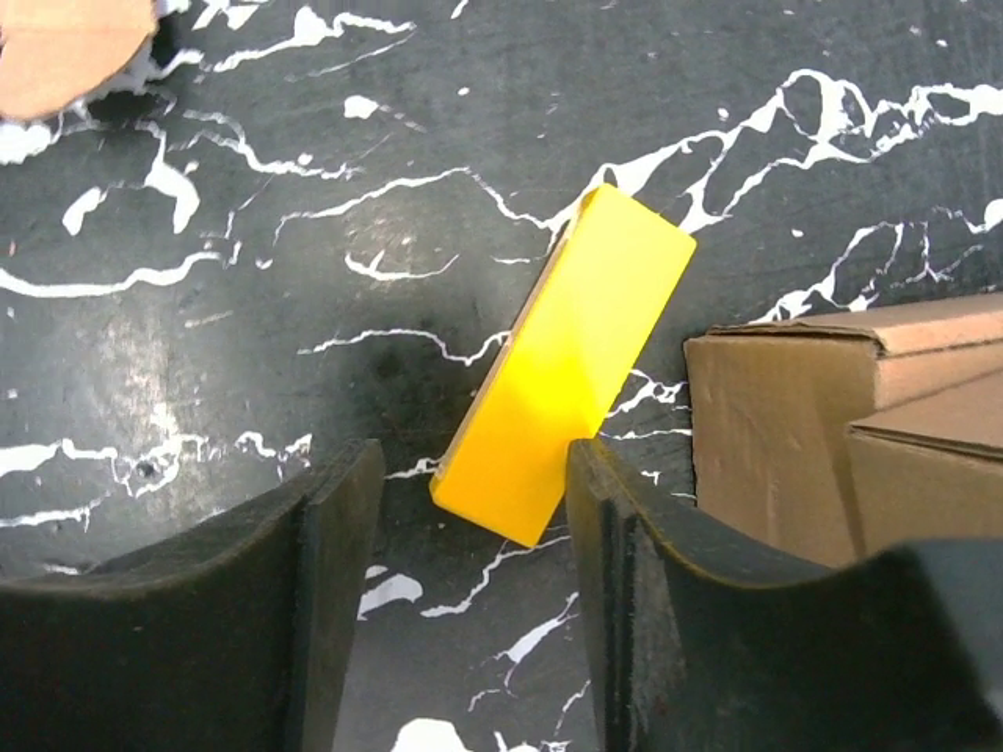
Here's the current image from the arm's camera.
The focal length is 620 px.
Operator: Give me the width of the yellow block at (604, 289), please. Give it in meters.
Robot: I'd estimate 0.029 meters.
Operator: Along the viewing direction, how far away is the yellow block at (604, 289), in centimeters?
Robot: Around 14.3 centimeters.
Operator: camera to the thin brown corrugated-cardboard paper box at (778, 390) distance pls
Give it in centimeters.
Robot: The thin brown corrugated-cardboard paper box at (778, 390) sits about 13.8 centimeters away.
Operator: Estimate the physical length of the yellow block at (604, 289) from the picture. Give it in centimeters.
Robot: around 8.2 centimeters
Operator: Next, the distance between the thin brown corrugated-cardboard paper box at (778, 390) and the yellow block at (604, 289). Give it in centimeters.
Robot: Roughly 4.5 centimeters in a straight line.
